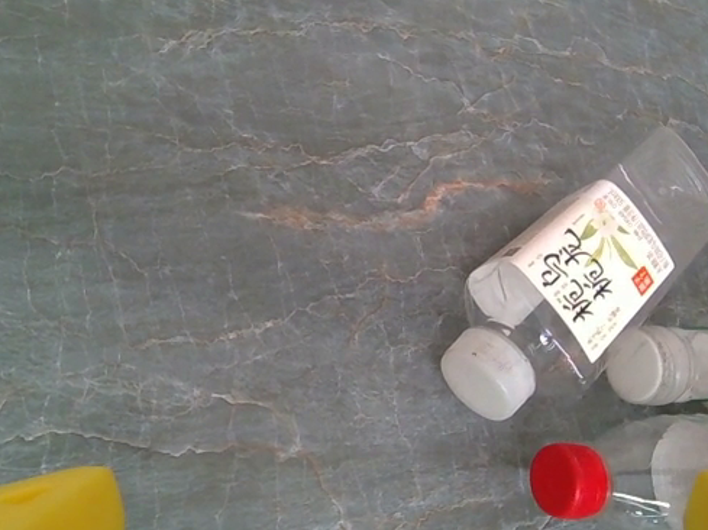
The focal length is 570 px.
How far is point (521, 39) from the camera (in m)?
0.354
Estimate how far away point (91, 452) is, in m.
0.203
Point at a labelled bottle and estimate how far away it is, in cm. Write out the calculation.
Pixel: (587, 272)
Edges: (534, 224), (620, 331)
Size in pixels = sqrt((620 - 534)**2 + (331 - 224)**2) = 137 px
Physical size ~ 6.4 cm
Distance = focal length * physical size / size in pixels = 570 * 6.4 / 137 = 26.6 cm
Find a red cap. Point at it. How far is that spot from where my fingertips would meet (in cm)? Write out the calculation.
Where the fingertips would meet: pixel (402, 496), depth ~ 9.4 cm
Red cap: pixel (571, 482), depth ~ 23.6 cm
Ahead = object depth - fingertip depth = 23.6 - 9.4 = 14.2 cm
Right of the fingertips ~ 7.2 cm
Down from the fingertips ~ 4.7 cm
Total distance = sqrt(ahead**2 + right**2 + down**2) = sqrt(14.2**2 + 7.2**2 + 4.7**2) = 16.6 cm
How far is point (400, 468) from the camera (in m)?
0.252
